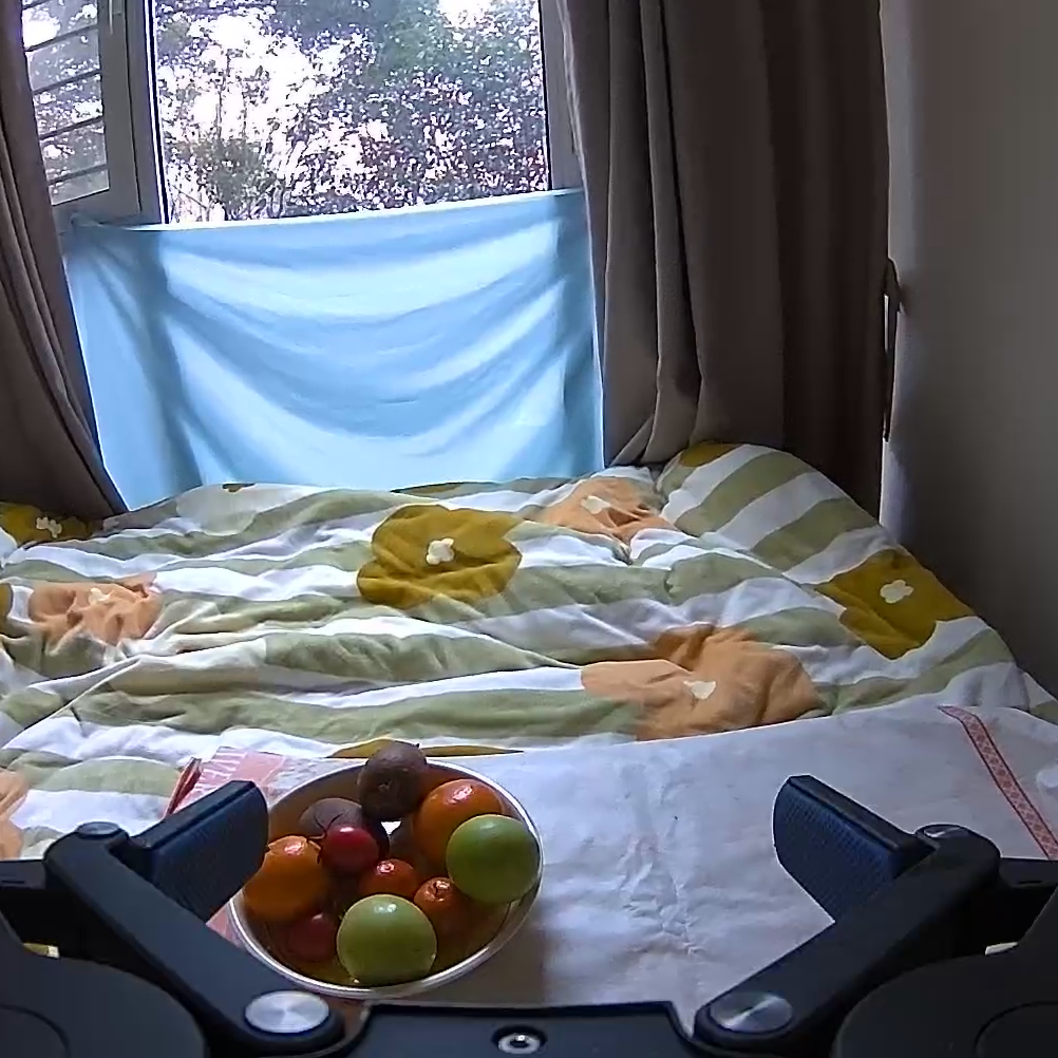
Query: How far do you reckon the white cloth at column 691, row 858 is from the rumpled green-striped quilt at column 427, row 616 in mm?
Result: 688mm
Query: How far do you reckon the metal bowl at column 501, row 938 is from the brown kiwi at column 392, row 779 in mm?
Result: 131mm
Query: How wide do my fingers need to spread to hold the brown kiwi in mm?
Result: 42mm
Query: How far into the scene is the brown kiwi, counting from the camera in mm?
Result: 492mm
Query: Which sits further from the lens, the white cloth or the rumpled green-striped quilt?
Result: the rumpled green-striped quilt
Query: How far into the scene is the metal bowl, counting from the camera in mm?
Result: 410mm
